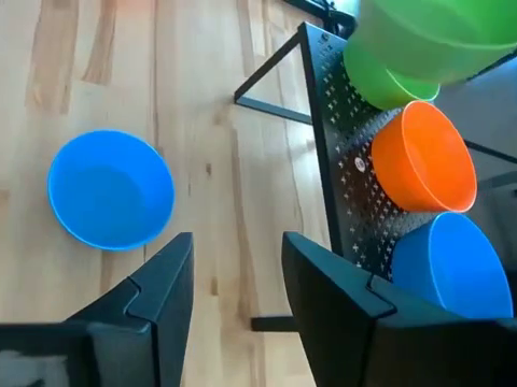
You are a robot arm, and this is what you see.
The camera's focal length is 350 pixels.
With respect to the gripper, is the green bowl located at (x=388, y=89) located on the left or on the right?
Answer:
Right
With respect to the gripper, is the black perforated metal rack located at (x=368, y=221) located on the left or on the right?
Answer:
Right
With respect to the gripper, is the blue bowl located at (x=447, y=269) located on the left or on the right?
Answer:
Right
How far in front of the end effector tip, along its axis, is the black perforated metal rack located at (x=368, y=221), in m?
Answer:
About 0.205 metres
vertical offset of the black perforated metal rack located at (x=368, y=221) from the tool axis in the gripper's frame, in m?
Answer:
Down 0.086 metres
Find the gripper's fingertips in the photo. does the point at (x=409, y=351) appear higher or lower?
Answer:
Lower
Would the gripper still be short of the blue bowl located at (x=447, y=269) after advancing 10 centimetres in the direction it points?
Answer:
Yes
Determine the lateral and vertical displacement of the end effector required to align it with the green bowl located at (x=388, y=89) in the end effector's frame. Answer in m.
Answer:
Right 0.174 metres / up 0.029 metres
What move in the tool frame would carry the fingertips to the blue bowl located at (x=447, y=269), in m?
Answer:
Right 0.227 metres / down 0.139 metres / forward 0.206 metres
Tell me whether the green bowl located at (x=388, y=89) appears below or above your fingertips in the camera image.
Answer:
Above
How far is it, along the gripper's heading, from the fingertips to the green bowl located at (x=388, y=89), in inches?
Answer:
About 11.2 inches
